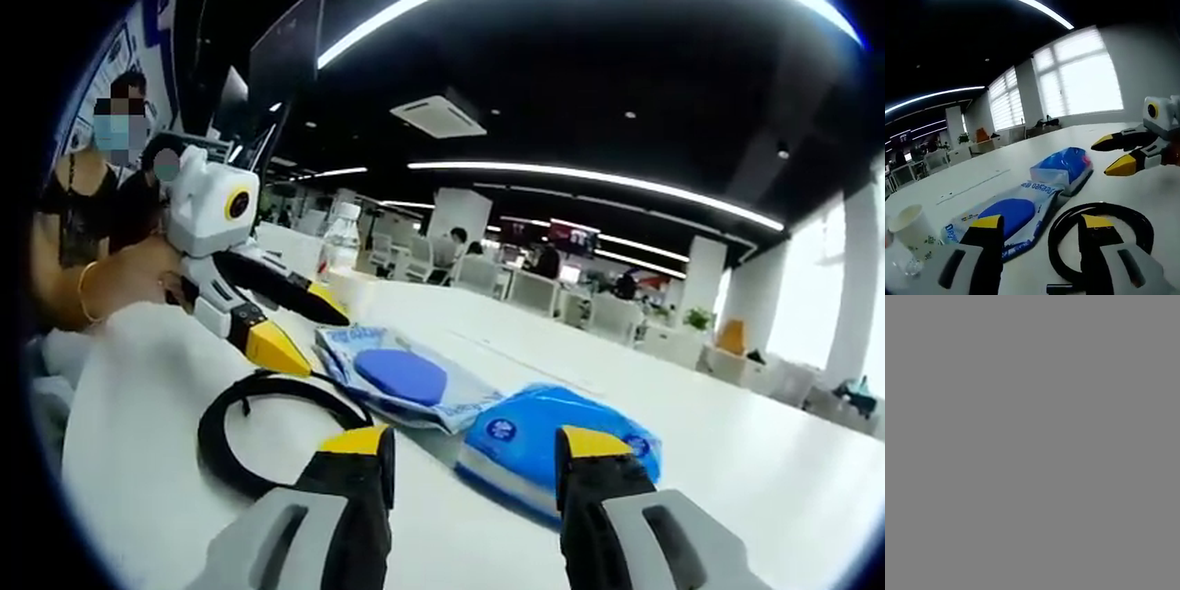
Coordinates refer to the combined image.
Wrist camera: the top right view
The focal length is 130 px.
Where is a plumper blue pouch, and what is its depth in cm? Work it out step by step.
Location: (1064, 166)
Endpoints: (1051, 154), (1074, 190)
Apparent size = sqrt((1074 - 1051)**2 + (190 - 154)**2) = 43 px
True size ~ 9.0 cm
Distance = focal length * true size / apparent size = 130 * 9.0 / 43 = 27.2 cm
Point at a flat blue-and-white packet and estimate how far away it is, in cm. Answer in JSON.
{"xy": [1011, 212], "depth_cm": 19.7}
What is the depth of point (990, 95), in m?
4.056
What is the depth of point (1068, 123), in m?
2.492
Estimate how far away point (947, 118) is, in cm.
380.1
